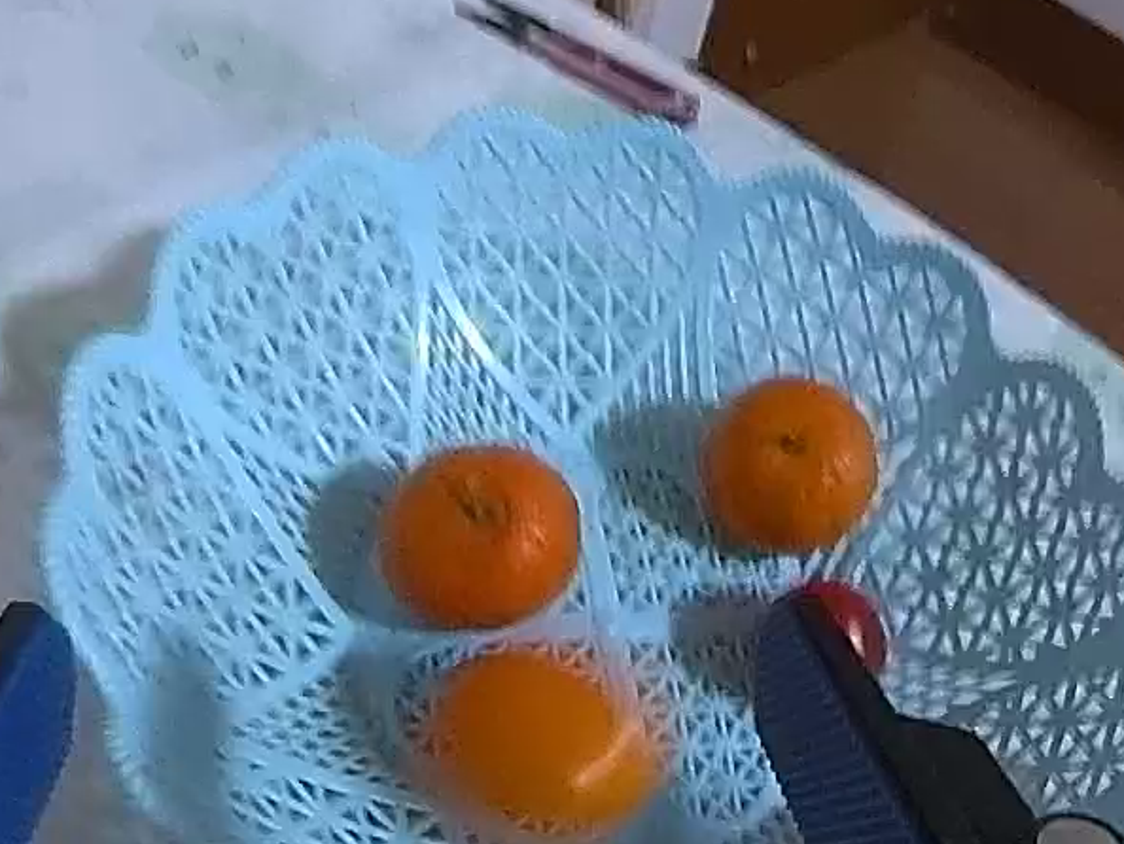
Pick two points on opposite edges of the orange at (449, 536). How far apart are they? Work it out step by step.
Real size ≈ 3.8 cm
Endpoints: (379, 536), (578, 536)
Size in the image = 578 − 379 = 199 px
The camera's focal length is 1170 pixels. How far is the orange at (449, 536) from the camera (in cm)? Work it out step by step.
Depth = focal length × real size ÷ size in the image = 1170 × 3.8 ÷ 199 = 22.3 cm
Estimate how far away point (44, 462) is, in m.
0.253
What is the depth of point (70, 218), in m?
0.313
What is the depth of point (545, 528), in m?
0.216
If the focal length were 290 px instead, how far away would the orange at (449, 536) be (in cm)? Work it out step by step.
Depth = focal length × real size ÷ size in the image = 290 × 3.8 ÷ 199 = 5.5 cm
